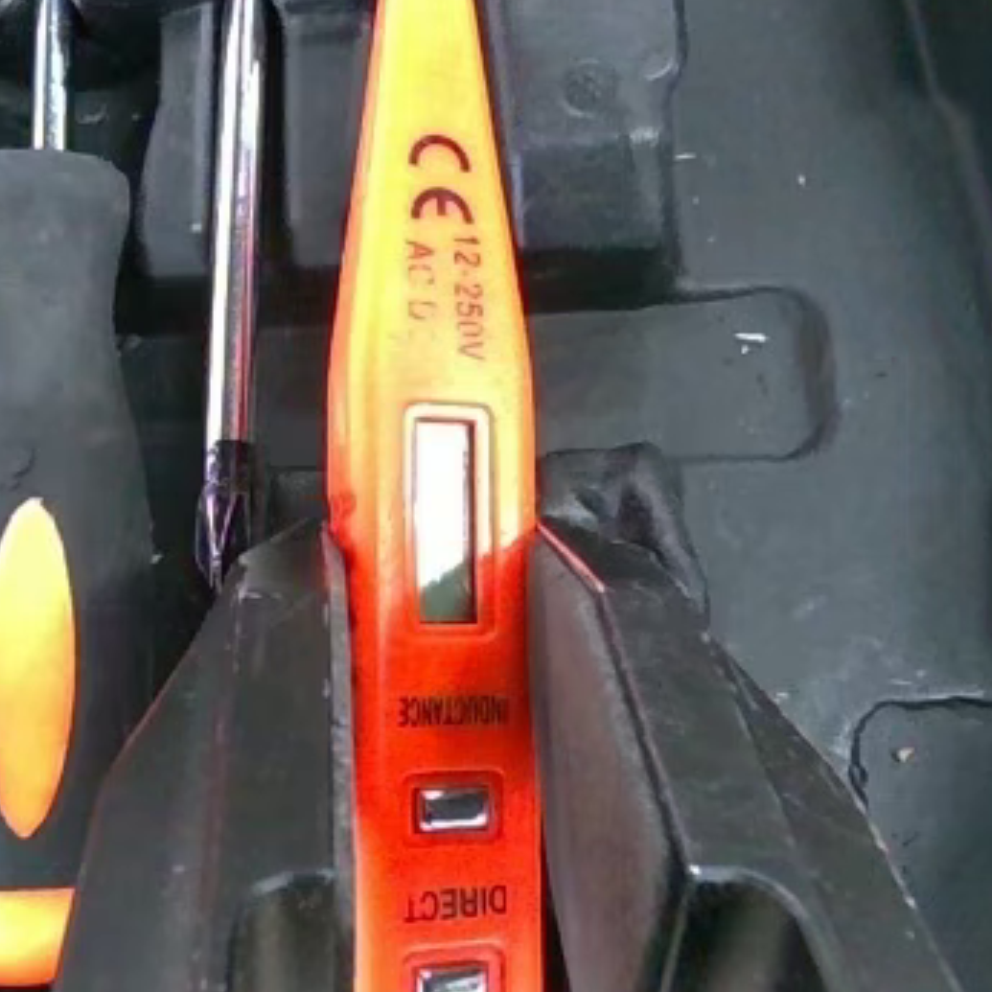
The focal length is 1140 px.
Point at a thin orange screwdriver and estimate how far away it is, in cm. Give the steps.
Position in the image: (432, 424)
Opposite edges: (329, 447), (530, 440)
Size in pixels = √((530 − 329)² + (447 − 440)²) = 201 px
Real size ≈ 1.7 cm
Depth = focal length × real size / size in pixels = 1140 × 1.7 / 201 = 9.6 cm
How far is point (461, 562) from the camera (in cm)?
9.3
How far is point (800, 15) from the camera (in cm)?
13.0
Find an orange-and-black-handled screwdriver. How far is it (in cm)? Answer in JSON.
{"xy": [12, 639], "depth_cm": 10.8}
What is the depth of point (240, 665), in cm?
7.5
